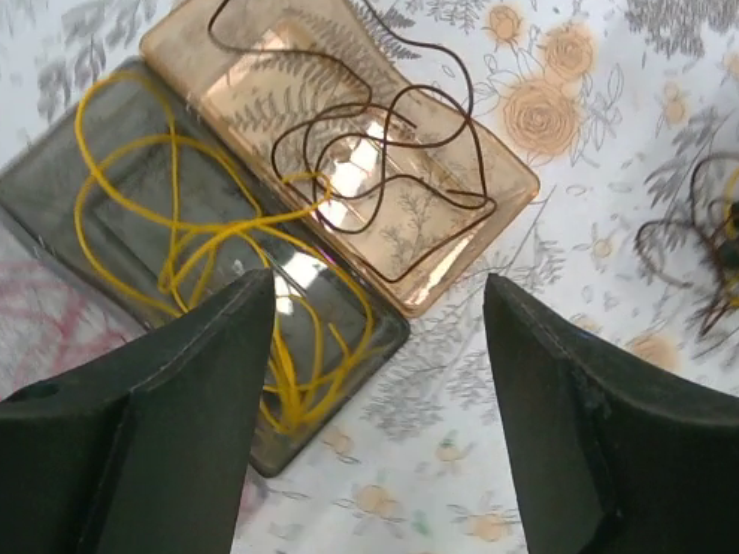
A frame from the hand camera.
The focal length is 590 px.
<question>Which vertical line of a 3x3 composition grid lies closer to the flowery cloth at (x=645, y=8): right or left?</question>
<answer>Right</answer>
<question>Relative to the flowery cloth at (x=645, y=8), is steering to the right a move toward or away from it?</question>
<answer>Toward</answer>
